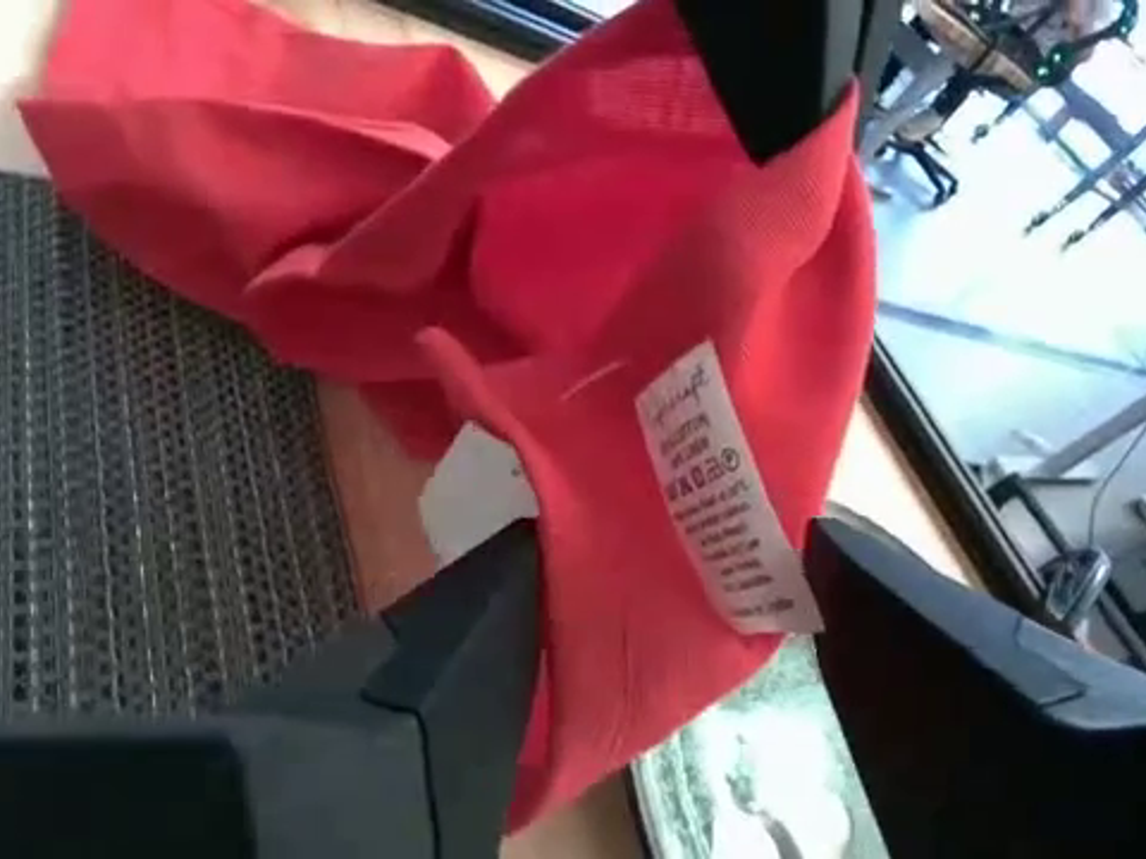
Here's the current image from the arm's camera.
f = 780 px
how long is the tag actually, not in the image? 3.8 centimetres.
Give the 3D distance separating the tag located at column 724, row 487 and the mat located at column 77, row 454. 17.8 centimetres.
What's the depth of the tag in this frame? 10.1 centimetres.
